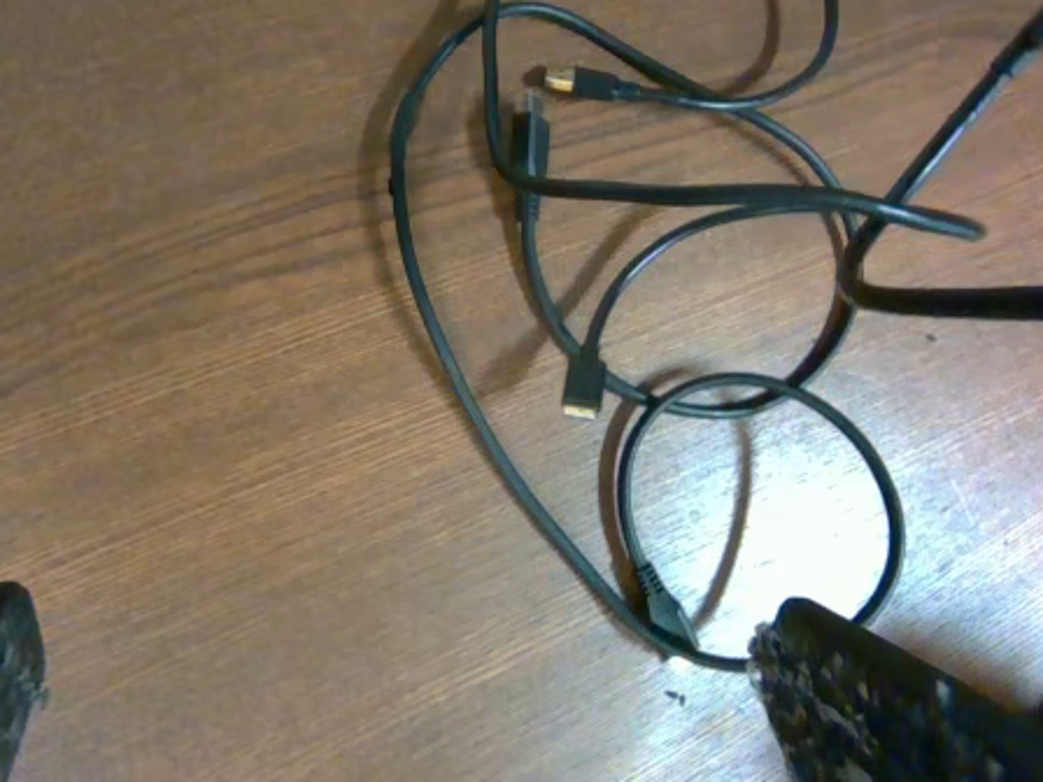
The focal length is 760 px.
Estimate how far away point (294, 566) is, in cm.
28.2
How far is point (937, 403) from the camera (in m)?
0.360
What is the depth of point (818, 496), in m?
0.338
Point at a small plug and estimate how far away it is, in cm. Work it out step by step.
Pixel: (585, 366)
Opposite edges: (584, 347), (584, 417)
Apparent span = 417 − 347 = 70 px
True span ≈ 2.9 cm
Depth = focal length × true span / apparent span = 760 × 2.9 / 70 = 31.5 cm
